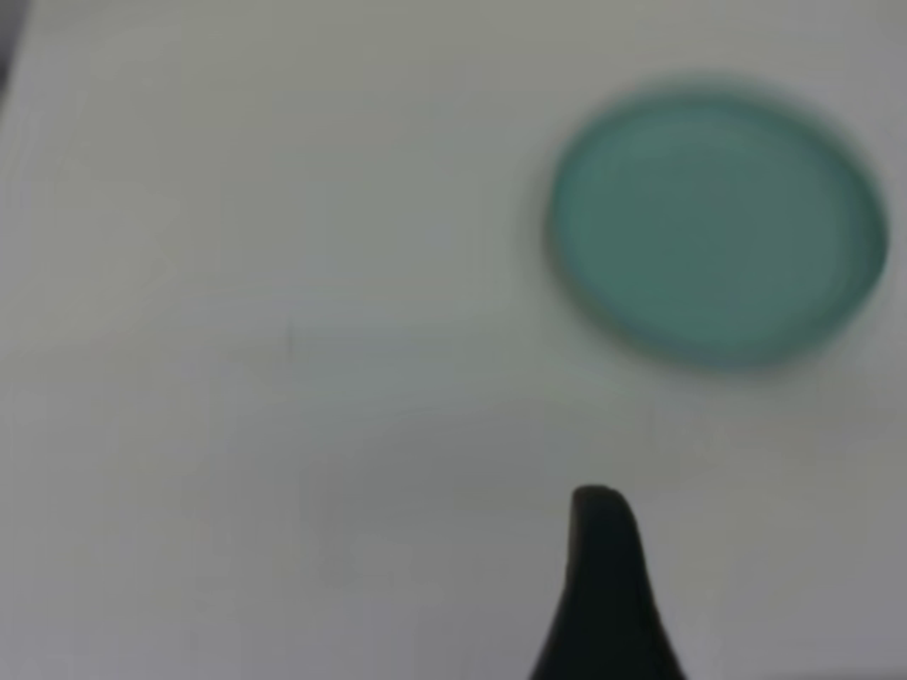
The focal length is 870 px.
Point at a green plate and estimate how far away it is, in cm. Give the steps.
Position in the image: (717, 220)
Edge pixels: (553, 182), (879, 275)
Size in pixels = sqrt((879 - 553)^2 + (275 - 182)^2) = 339 px
Real size: about 19.8 cm
Depth = focal length * real size / size in pixels = 870 * 19.8 / 339 = 50.8 cm
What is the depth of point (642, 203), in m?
0.541
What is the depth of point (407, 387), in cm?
48.4
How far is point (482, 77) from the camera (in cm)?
59.2
